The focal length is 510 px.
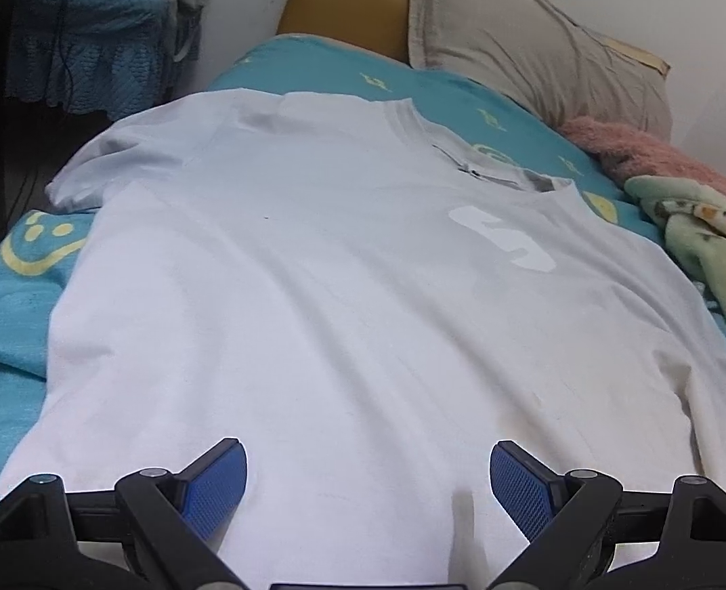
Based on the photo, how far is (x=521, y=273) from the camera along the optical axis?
0.327 metres

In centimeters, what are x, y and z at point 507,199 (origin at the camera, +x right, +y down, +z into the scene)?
(12.6, -8.5, 42.6)

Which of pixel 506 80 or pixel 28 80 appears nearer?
pixel 28 80

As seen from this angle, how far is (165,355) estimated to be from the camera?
18.0cm

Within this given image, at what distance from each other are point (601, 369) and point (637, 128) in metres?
0.934

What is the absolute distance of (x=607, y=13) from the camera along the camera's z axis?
3.261ft

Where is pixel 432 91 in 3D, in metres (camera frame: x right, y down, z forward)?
(0.106, -0.316, 0.734)

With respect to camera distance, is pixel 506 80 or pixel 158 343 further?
pixel 506 80

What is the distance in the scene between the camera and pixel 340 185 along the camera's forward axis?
1.136 ft

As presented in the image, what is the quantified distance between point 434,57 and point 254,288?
794 millimetres

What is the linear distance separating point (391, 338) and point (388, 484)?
0.075 metres

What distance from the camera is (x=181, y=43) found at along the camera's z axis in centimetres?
80.9

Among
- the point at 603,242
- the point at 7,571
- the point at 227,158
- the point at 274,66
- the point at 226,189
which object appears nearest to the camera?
the point at 7,571

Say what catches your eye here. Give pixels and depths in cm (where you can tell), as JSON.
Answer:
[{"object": "grey pillow", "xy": [535, 38], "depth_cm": 87.2}, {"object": "white T-shirt", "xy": [338, 289], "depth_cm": 24.6}, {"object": "covered table", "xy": [13, 38]}]

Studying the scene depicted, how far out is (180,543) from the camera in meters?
0.070

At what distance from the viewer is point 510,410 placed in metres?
0.219

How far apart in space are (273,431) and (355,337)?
6.1 cm

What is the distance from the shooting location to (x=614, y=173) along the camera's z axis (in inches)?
33.64
